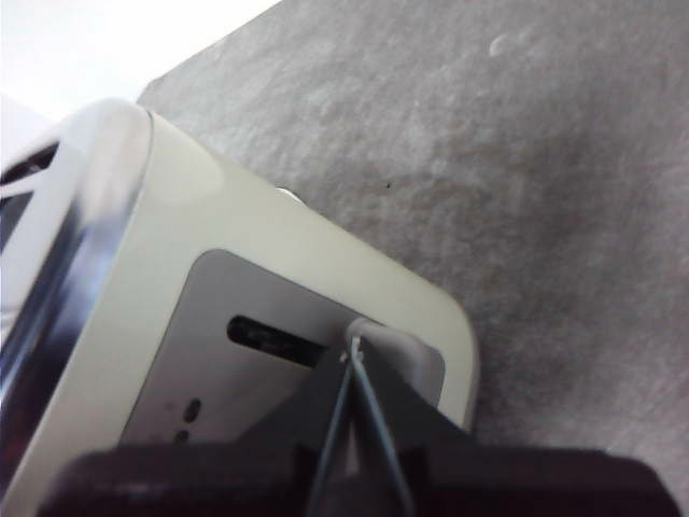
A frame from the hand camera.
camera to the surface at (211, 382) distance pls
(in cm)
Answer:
Estimated at 12.4 cm.
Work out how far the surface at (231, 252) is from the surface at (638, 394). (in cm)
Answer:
About 15.5 cm.
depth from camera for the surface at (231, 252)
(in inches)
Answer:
5.1 in from the camera.
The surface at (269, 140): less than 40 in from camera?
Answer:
Yes.
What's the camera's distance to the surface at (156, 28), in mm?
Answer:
It's about 778 mm away.
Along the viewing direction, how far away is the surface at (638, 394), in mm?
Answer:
Maybe 179 mm.
